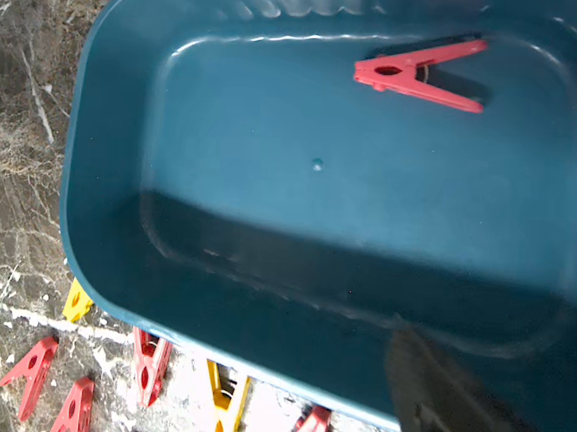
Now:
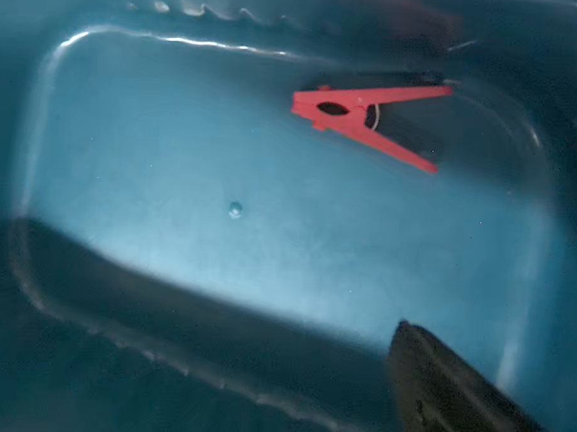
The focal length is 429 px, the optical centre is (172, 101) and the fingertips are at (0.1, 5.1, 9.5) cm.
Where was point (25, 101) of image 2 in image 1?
[148, 101]
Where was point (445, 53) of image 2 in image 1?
[477, 14]
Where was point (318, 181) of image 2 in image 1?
[383, 133]
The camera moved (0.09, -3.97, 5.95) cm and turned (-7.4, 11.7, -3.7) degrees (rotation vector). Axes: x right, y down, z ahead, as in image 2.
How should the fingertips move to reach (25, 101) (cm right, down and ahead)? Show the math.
Same point in image 1: (148, 101)
Lens distortion: small
With the camera's turn undone = (148, 101) rotated by (7.4, -11.7, 3.7) degrees = (59, 40)
Disparity in y = 40 - 101 = -61 px
Pixels from centre = 40 - 101 = -61 px
Depth = (focal length * move down - pixels from centre * move ahead) / disparity = (429 * (-3.97) - (-61) * 5.95) / (-61) = (-1703.13 - (-362.95)) / (-61) = -1340.18 / (-61) = 22.0 cm
Right of the camera = (x - centre x) * depth / focal length = (25 - 172) * 22.0 / 429 = -7.5 cm
Down from the camera = (y - centre y) * depth / focal length = (101 - 101) * 22.0 / 429 = 0.0 cm
From the fingertips = (right, down, depth) - fingertips = (-7.5, 0.0, 22.0) - (0.1, 5.1, 9.5) = (-7.6, -5.1, 12.5) cm
Is that point where the fingertips would close? no
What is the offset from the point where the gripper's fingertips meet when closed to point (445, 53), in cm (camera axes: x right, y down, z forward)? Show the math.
Same point in image 1: (477, 14)
Lens distortion: small
With the camera's turn undone = (477, 14) rotated by (7.4, -11.7, 3.7) degrees = (373, -16)
Disparity in x = 373 - 445 = -72 px
Pixels from centre = 373 - 172 = 201 px
Depth = (focal length * move right - pixels from centre * move ahead) / disparity = (429 * 0.09 - 201 * 5.95) / (-72) = (38.61 - 1195.95) / (-72) = -1157.34 / (-72) = 16.1 cm
Right of the camera = (x - centre x) * depth / focal length = (445 - 172) * 16.1 / 429 = 10.2 cm
Down from the camera = (y - centre y) * depth / focal length = (53 - 101) * 16.1 / 429 = -1.8 cm
From the fingertips = (right, down, depth) - fingertips = (10.2, -1.8, 16.1) - (0.1, 5.1, 9.5) = (10.1, -6.9, 6.6) cm
Is that point where the fingertips would close? no
